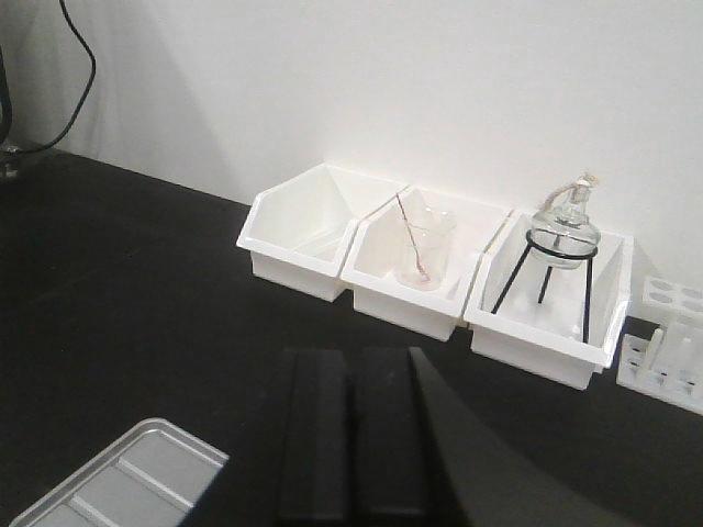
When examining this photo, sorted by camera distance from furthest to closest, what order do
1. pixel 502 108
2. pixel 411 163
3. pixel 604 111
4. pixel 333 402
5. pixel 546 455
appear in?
pixel 411 163 → pixel 502 108 → pixel 604 111 → pixel 546 455 → pixel 333 402

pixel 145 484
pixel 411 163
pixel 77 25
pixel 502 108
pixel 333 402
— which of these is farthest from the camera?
pixel 77 25

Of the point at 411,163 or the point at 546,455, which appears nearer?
the point at 546,455

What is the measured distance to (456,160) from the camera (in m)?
0.80

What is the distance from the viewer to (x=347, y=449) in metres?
0.08

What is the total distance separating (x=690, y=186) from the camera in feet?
2.22

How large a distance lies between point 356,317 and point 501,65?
1.262 feet

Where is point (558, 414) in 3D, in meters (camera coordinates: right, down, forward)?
(0.218, 0.177, 0.574)

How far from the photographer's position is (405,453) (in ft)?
0.27

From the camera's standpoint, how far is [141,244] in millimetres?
837

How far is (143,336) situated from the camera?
2.068 feet

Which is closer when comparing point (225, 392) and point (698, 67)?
point (225, 392)

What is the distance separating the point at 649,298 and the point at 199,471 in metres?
0.51

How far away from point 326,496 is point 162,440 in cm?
47.2

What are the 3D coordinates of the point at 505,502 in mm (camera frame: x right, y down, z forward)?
(19, 31, 65)

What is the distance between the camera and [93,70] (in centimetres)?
105.4

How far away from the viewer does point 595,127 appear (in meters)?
0.70

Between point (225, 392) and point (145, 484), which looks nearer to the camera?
point (145, 484)

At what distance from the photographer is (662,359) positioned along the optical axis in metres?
0.63

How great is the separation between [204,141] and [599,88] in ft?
2.17

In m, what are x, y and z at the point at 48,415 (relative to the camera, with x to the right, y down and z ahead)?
(-0.280, 0.158, 0.511)

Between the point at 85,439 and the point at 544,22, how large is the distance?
2.248ft

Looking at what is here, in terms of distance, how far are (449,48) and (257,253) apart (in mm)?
382
